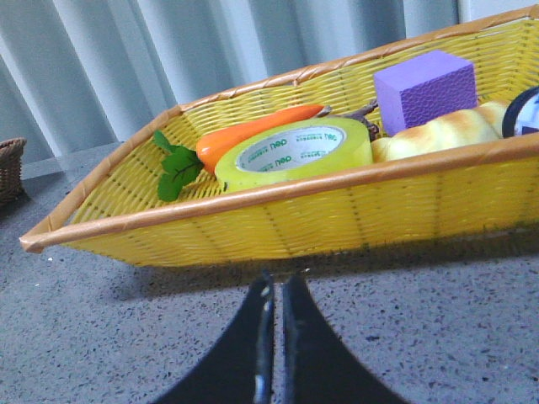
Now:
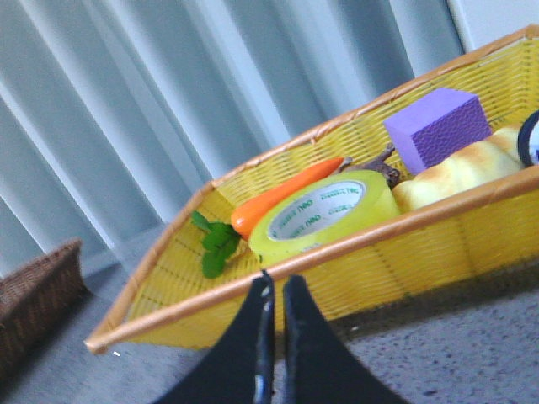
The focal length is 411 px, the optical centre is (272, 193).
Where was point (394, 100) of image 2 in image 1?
[386, 56]
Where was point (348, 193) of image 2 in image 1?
[325, 139]
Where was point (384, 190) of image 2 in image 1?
[365, 140]
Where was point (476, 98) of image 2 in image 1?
[471, 66]
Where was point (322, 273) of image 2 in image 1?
[290, 209]
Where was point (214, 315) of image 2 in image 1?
[166, 233]
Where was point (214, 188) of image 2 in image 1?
[181, 112]
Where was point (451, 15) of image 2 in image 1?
out of view
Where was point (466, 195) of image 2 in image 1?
[456, 152]
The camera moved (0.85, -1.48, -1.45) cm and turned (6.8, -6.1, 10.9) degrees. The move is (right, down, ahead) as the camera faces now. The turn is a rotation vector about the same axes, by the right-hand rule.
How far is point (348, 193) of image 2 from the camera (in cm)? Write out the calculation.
Match in image 1: (325, 139)
Lens distortion: small
Without the rotation = (325, 139) rotated by (-6.8, 6.1, -10.9) degrees = (363, 174)
Shift in y = 174 − 193 = -19 px
Pixels from centre = 174 − 193 = -19 px
Depth = (focal length × move down − pixels from centre × move ahead) ÷ shift = (411 × (-1.48) − (-19) × (-1.45)) ÷ (-19) = (-608.28 − 27.55) ÷ (-19) = -635.83 ÷ (-19) = 33.5 cm
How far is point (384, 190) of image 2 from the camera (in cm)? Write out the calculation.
Match in image 1: (365, 140)
Lens distortion: small
Without the rotation = (365, 140) rotated by (-6.8, 6.1, -10.9) degrees = (403, 167)
Shift in y = 167 − 190 = -23 px
Pixels from centre = 167 − 193 = -26 px
Depth = (focal length × move down − pixels from centre × move ahead) ÷ shift = (411 × (-1.48) − (-26) × (-1.45)) ÷ (-23) = (-608.28 − 37.7) ÷ (-23) = -645.98 ÷ (-23) = 28.1 cm
